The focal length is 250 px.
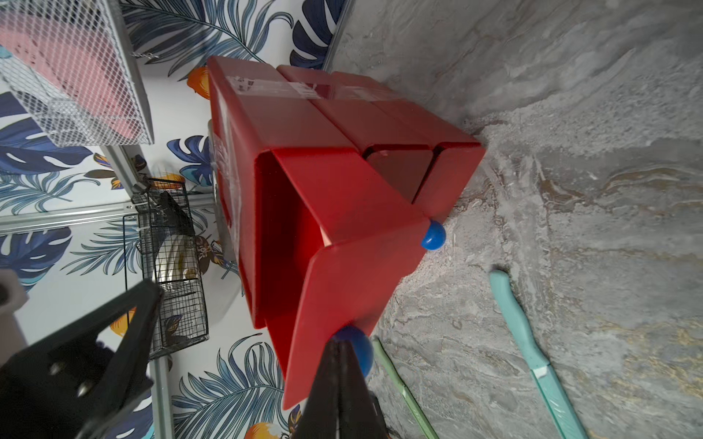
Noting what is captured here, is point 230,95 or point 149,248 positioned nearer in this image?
point 230,95

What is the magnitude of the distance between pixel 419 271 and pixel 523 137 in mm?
196

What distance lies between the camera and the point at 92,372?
0.594ft

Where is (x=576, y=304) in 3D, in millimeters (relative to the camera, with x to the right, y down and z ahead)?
(194, 68, 201)

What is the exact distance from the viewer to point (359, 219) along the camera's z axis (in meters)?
0.116

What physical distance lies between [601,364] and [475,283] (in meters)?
0.105

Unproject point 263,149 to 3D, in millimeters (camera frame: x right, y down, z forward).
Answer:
(-44, -35, 140)

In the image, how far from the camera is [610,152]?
17.3 cm

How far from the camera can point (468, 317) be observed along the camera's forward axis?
288mm

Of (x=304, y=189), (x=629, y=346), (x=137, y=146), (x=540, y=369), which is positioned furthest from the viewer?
(x=137, y=146)

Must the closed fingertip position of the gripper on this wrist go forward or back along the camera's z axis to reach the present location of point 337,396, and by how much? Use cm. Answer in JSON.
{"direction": "back", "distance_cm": 2.8}

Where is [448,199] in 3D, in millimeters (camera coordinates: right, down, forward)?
(117, -15, 266)

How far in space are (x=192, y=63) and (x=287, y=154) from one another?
1.440ft

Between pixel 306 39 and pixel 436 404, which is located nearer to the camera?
pixel 436 404

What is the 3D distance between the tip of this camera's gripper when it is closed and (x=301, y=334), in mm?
45

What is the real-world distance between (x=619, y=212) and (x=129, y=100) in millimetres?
505

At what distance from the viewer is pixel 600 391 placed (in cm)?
19.6

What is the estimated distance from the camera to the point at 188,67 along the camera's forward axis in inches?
17.43

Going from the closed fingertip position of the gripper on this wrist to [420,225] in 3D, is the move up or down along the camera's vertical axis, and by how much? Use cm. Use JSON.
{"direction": "up", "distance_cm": 4.5}

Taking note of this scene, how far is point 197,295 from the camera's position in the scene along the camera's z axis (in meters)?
0.621

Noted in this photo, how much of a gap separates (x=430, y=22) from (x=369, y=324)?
1.016 ft

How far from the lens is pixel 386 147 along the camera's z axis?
18.0 centimetres

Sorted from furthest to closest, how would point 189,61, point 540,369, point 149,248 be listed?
point 149,248
point 189,61
point 540,369

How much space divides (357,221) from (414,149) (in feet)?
0.346

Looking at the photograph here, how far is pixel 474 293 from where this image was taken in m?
0.278

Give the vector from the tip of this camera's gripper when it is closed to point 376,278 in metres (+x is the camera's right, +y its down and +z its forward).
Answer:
(0.020, -0.017, 0.044)

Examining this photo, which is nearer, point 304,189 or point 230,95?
point 304,189
